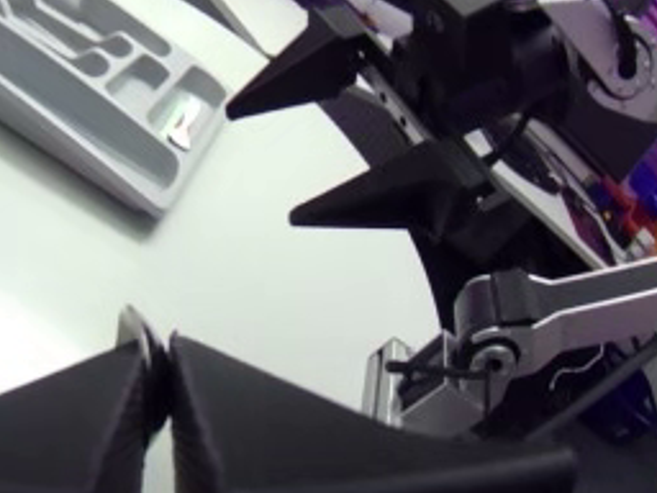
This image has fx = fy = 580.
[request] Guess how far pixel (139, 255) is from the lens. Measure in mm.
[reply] I'd estimate 464mm.
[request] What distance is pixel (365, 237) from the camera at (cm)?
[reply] About 73.3cm from the camera.
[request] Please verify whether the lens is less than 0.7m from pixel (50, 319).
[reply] Yes
